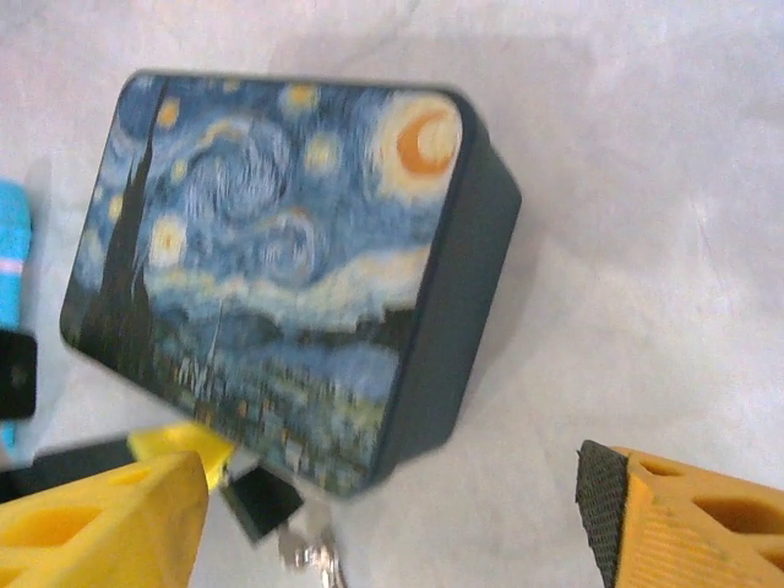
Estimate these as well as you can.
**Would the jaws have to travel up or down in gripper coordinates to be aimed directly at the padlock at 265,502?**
down

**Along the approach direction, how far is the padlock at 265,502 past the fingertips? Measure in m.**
0.074 metres

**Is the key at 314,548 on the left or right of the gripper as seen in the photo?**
left

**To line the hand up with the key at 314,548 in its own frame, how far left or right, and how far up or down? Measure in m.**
0.037 metres to the left and 0.138 metres down

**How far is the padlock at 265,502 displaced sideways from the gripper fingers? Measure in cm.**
5.3 centimetres to the left

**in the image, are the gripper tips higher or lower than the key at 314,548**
higher

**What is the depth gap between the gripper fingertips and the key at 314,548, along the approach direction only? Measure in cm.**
8.5 centimetres

